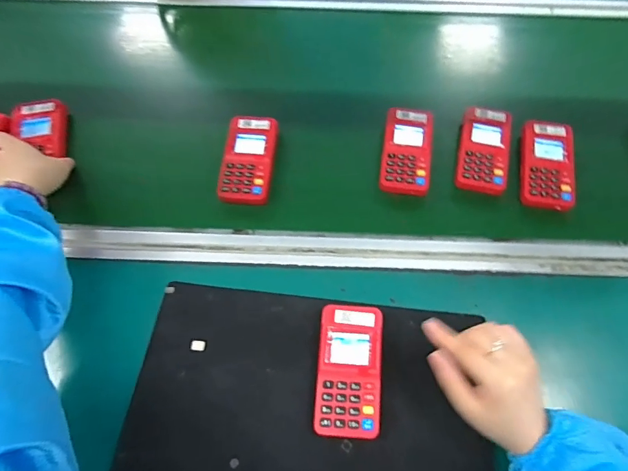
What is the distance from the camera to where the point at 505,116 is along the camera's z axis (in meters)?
0.527

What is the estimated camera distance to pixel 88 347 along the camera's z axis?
46.5 centimetres

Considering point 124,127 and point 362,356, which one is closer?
point 362,356

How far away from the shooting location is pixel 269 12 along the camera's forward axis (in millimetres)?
719

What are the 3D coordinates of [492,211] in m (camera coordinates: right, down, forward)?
(0.231, -0.031, 0.507)

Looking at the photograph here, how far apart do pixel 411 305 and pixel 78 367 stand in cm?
36.9

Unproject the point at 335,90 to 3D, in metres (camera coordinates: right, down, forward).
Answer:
(0.049, -0.308, 0.859)

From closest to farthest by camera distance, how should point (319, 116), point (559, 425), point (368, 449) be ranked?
point (559, 425), point (368, 449), point (319, 116)

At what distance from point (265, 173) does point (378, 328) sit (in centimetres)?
24.0

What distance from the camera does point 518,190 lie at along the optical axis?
50.0cm

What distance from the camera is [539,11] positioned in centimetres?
64.7

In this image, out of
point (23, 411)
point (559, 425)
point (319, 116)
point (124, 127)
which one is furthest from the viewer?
point (319, 116)

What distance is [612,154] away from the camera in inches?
21.42

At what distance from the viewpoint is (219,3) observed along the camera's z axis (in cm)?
69.8

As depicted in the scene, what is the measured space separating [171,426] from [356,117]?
2.346 feet

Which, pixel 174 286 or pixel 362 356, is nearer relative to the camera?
pixel 362 356

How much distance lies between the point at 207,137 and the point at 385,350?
484mm

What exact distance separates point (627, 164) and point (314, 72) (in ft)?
1.860

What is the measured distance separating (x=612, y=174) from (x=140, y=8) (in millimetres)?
895

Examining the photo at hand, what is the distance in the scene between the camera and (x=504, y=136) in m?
0.522

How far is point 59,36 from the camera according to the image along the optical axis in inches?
32.16

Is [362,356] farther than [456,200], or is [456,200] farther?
[456,200]

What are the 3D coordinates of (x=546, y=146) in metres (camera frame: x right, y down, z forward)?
(0.306, -0.117, 0.512)
